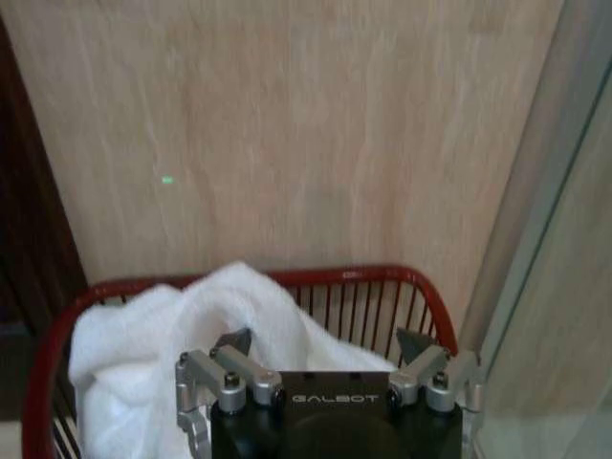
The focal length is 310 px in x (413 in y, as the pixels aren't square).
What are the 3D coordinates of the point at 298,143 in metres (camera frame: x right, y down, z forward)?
(-0.013, -0.071, 0.329)

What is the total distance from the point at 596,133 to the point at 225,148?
37.2 centimetres

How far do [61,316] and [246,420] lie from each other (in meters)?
0.295

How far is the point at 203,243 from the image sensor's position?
0.364 meters

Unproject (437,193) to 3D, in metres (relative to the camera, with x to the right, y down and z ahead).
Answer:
(0.151, -0.034, 0.366)

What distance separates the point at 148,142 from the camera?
0.314 metres

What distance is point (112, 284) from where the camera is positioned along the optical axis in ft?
1.134

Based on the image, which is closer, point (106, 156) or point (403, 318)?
point (106, 156)

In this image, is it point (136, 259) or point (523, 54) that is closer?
point (523, 54)

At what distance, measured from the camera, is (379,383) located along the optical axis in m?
0.137

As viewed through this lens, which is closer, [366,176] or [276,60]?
[276,60]

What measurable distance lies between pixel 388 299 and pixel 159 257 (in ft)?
0.952

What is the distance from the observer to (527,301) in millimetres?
382

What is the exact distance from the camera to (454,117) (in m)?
0.333

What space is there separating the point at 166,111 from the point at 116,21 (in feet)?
0.222

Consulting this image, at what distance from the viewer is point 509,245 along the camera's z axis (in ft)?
1.196

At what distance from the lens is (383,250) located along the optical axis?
39.0cm

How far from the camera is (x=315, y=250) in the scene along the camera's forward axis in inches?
15.00

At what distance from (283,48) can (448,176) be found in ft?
0.707

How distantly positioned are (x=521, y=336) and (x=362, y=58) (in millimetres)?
342

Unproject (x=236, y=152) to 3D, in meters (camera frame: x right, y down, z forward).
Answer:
(-0.079, -0.064, 0.327)
